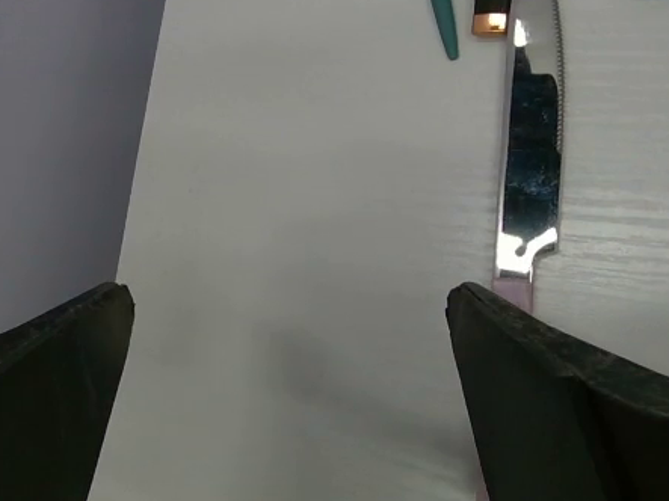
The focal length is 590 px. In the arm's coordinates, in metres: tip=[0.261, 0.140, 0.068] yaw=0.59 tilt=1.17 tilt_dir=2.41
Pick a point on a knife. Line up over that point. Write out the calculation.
Knife: at (527, 225)
Spot straight below the gripper: (371, 305)
Offset right in the image ≈ 0.051 m
Offset up in the image ≈ 0.021 m
Image right, in the arm's axes = (cos(yaw), sin(yaw)) = (cos(0.59), sin(0.59)) = (0.831, 0.556)
Image up, in the arm's axes = (-sin(yaw), cos(yaw)) = (-0.556, 0.831)
Move = offset right · image right + offset up · image up = 0.051 · (0.831, 0.556) + 0.021 · (-0.556, 0.831) = (0.031, 0.046) m
New position = tip + move = (0.261, 0.140) + (0.031, 0.046) = (0.292, 0.186) m
Distance to move = √(0.031² + 0.046²) = 0.055 m
Lined up before moving (within 0.02 m)? 0.055 ≥ 0.02, so no
